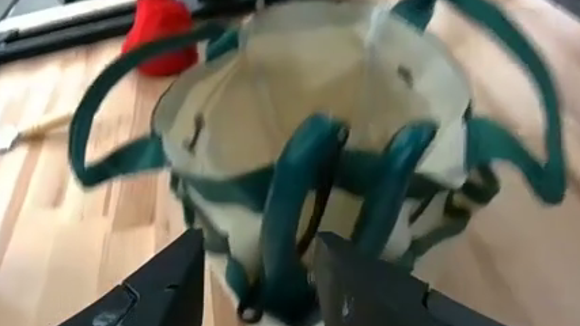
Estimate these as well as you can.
### In the approach direction, what's the distance between the fingertips and the bag at [315, 136]?
1.8 inches.

### how much further forward from the jaw tips to the green loop handle at [140, 156]
3.8 inches.

### Is the bag at [315, 136] sitting left or right of the fingertips?
Right.

### on the wrist cam picture how far up or down is the bag at [315, 136] from where the fingers aim
0.8 inches up.

